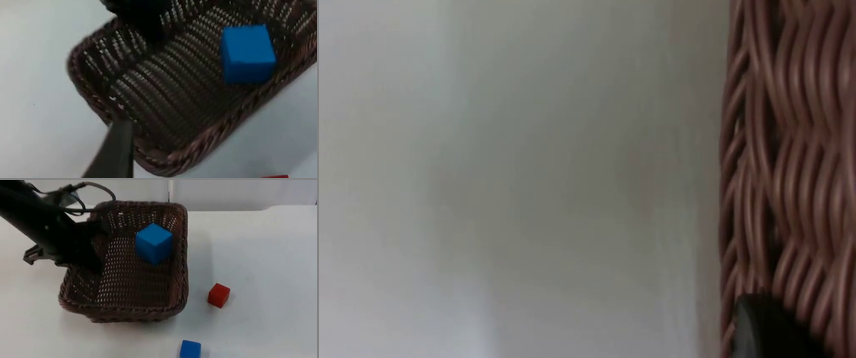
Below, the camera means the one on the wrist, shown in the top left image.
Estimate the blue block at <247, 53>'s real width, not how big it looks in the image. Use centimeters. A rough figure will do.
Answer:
6 centimeters
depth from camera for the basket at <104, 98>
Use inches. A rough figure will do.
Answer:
19 inches
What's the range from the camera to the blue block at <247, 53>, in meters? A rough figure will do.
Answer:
0.49 meters
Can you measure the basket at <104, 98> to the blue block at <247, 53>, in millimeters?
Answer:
183 millimeters
